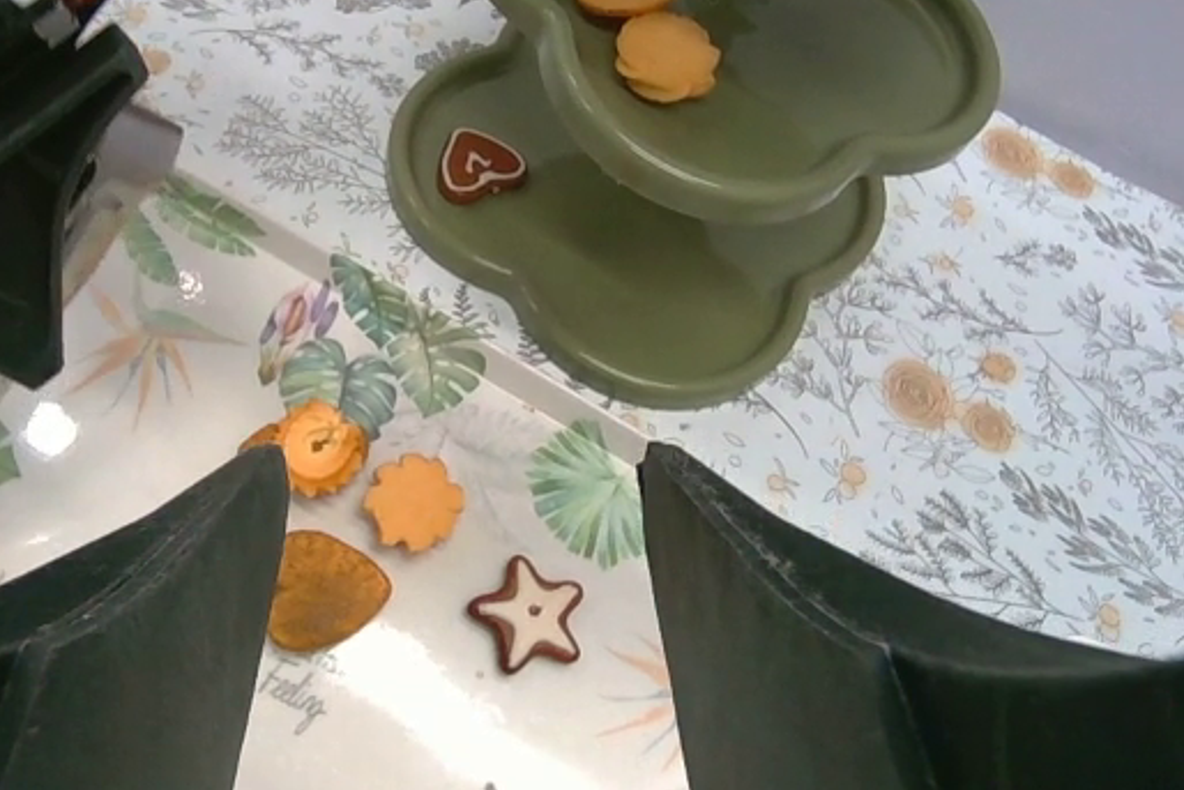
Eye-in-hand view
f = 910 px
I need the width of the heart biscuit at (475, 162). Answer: Approximately 2 inches
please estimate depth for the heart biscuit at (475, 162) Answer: Approximately 19 inches
